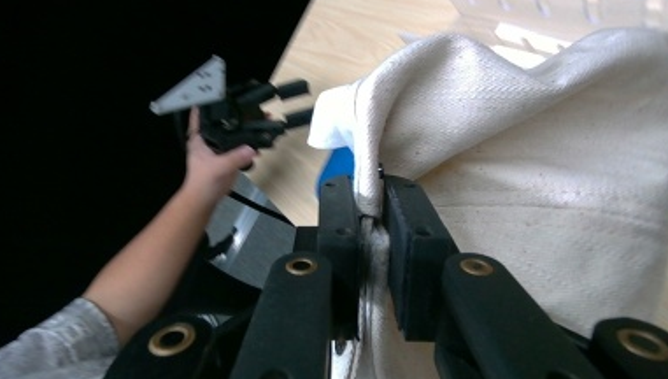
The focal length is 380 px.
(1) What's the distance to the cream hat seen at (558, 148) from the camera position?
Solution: About 14 centimeters.
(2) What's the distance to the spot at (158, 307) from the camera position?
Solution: About 52 centimeters.
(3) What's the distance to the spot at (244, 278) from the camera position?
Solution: About 163 centimeters.
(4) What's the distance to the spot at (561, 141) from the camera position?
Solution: About 14 centimeters.
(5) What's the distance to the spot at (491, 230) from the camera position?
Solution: About 15 centimeters.
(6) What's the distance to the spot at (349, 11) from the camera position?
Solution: About 53 centimeters.
